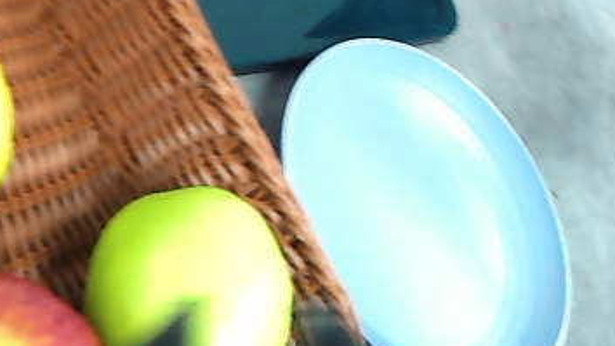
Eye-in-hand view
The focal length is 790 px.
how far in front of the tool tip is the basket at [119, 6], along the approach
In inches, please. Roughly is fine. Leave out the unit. 8
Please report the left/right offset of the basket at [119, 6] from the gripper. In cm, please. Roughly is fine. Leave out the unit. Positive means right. -5
